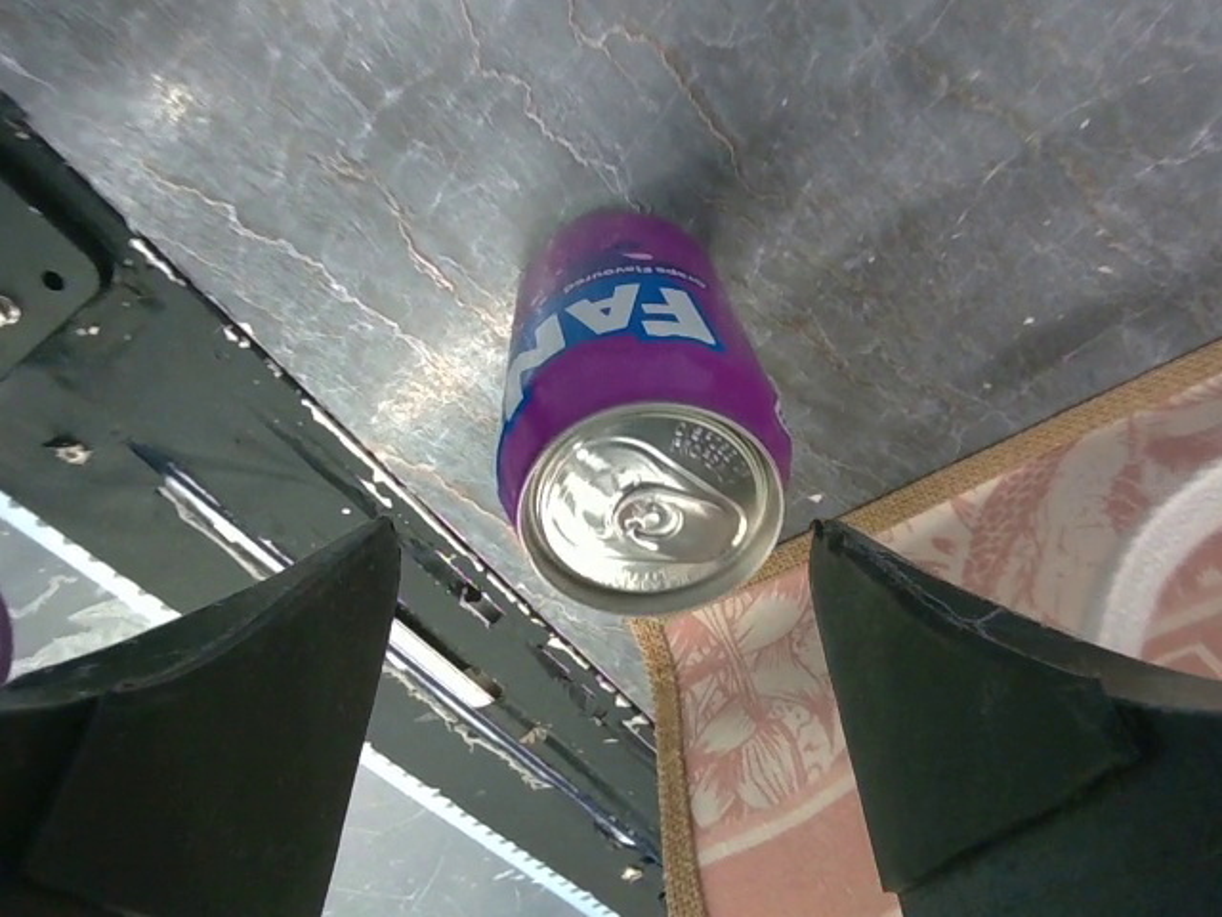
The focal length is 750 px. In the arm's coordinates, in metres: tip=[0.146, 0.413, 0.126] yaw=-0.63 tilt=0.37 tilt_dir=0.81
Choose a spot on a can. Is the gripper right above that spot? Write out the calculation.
Can: at (640, 449)
Going straight down, the gripper lands at: (601, 534)
Error right in the image ≈ 0.007 m
Error up in the image ≈ 0.020 m
Image right, in the arm's axes = (cos(yaw), sin(yaw)) = (cos(-0.63), sin(-0.63)) = (0.808, -0.589)
Image up, in the arm's axes = (-sin(yaw), cos(yaw)) = (0.589, 0.808)
Move = error right × image right + error up × image up = 0.007 × (0.808, -0.589) + 0.020 × (0.589, 0.808) = (0.017, 0.012) m
Goal = tip + move = (0.146, 0.413) + (0.017, 0.012) = (0.163, 0.425) m
Distance to move = √(0.017² + 0.012²) = 0.021 m
Lined up (within 0.02 m)? 0.021 ≥ 0.02, so no
